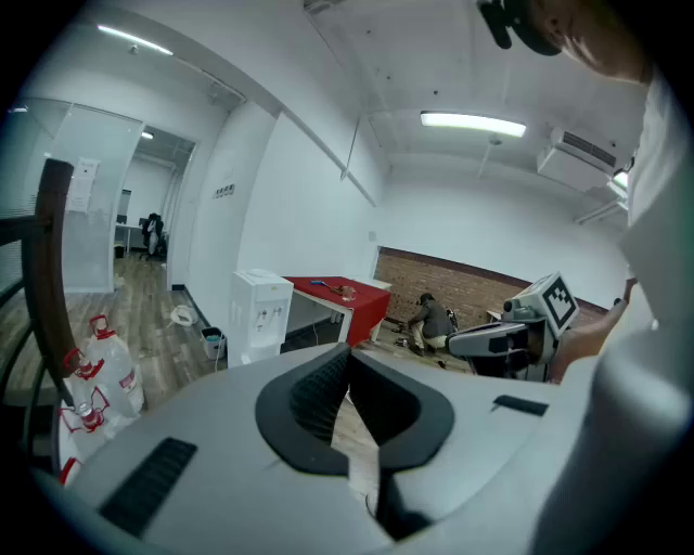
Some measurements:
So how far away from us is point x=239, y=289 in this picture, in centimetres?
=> 83.5 centimetres
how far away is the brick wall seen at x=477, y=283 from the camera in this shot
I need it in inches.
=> 95.6 inches
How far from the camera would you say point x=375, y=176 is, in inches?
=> 101.6 inches
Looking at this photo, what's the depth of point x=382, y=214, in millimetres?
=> 3121 millimetres
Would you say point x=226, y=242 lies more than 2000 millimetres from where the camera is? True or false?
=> false
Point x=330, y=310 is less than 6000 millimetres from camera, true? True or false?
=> true
